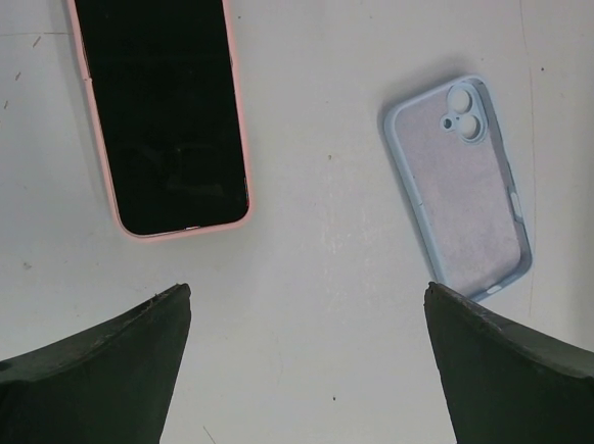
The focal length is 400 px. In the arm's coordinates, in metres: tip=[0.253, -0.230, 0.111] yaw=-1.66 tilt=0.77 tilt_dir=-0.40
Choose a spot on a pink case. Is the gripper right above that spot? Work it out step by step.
Pink case: pixel (243, 219)
Going straight down, the gripper lands at: (262, 252)
Error right in the picture ≈ -0.012 m
Error up in the picture ≈ 0.022 m
Picture right, in the arm's axes = (cos(yaw), sin(yaw)) = (cos(-1.66), sin(-1.66)) = (-0.089, -0.996)
Picture up, in the arm's axes = (-sin(yaw), cos(yaw)) = (0.996, -0.089)
Move = error right · picture right + error up · picture up = -0.012 · (-0.089, -0.996) + 0.022 · (0.996, -0.089) = (0.023, 0.010) m
New position = tip + move = (0.253, -0.230) + (0.023, 0.010) = (0.276, -0.220) m
Distance to move = √(0.023² + 0.010²) = 0.025 m
Lined up (within 0.02 m)? 0.025 ≥ 0.02, so no
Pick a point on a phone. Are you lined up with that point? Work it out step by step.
Phone: pixel (157, 60)
Going straight down, the gripper lands at: (262, 252)
Error right in the picture ≈ -0.054 m
Error up in the picture ≈ 0.105 m
Picture right, in the arm's axes = (cos(yaw), sin(yaw)) = (cos(-1.66), sin(-1.66)) = (-0.089, -0.996)
Picture up, in the arm's axes = (-sin(yaw), cos(yaw)) = (0.996, -0.089)
Move = error right · picture right + error up · picture up = -0.054 · (-0.089, -0.996) + 0.105 · (0.996, -0.089) = (0.109, 0.044) m
New position = tip + move = (0.253, -0.230) + (0.109, 0.044) = (0.362, -0.186) m
Distance to move = √(0.109² + 0.044²) = 0.118 m
Lined up (within 0.02 m)? 0.118 ≥ 0.02, so no
